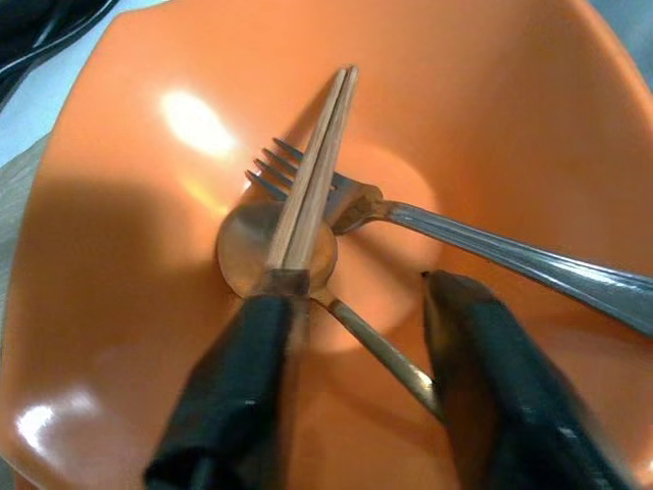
At which pixel can you see the spoon, and how far away, in centimeters?
(256, 256), 15 centimetres
I need to know: is the spot at pixel (446, 239) over 8.4 centimetres from the camera? Reply YES or NO.
YES.
How far from the camera would you say the spot at pixel (445, 396) is? (Unit: centimeters) Tell me briefly.
Its depth is about 8 centimetres.
Find a metal fork. Give the pixel, then the depth in centimeters.
(459, 233), 12 centimetres
